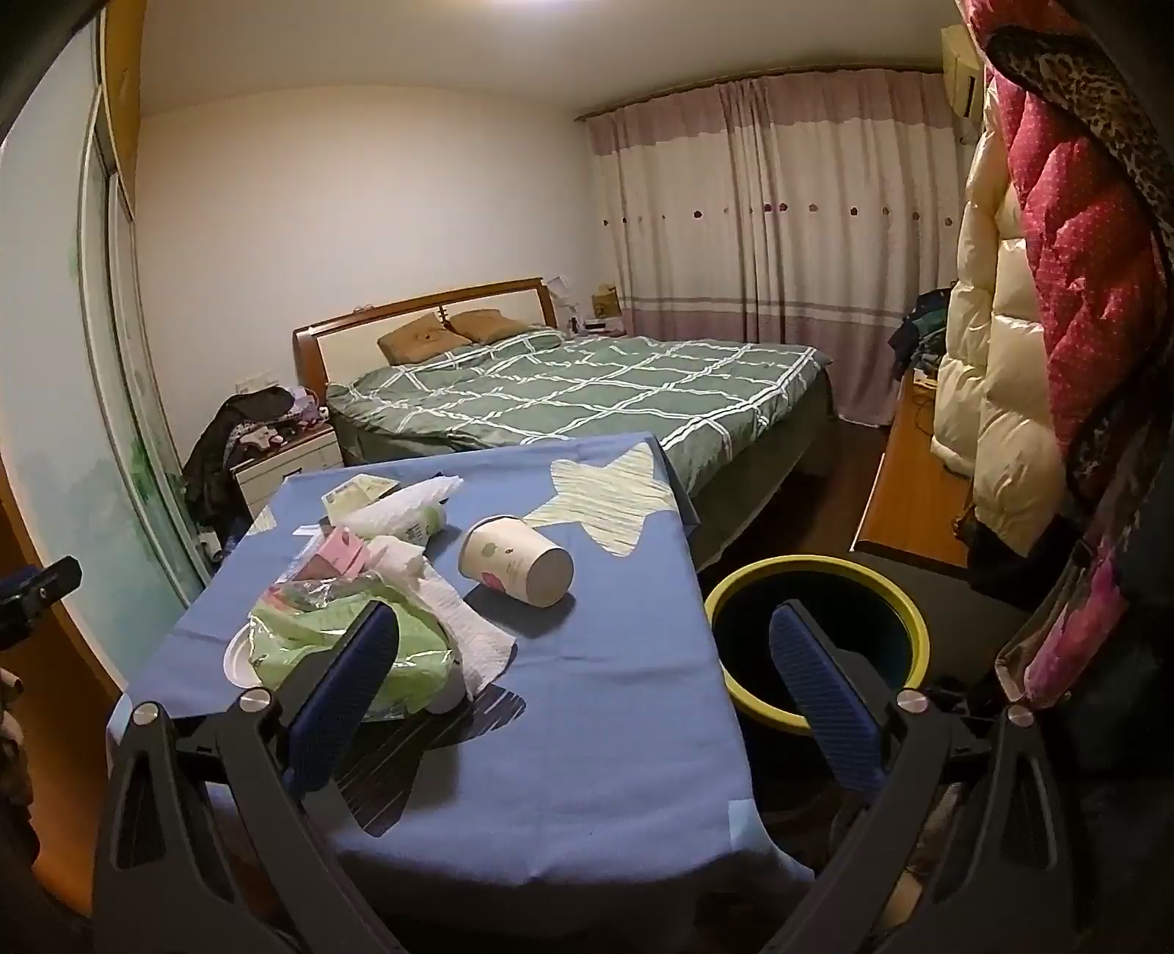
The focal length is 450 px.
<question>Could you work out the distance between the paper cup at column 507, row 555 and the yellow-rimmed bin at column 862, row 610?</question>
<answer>38.1 centimeters</answer>
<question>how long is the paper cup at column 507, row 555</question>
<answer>10.3 centimeters</answer>
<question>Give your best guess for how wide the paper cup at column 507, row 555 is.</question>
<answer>6.0 centimeters</answer>
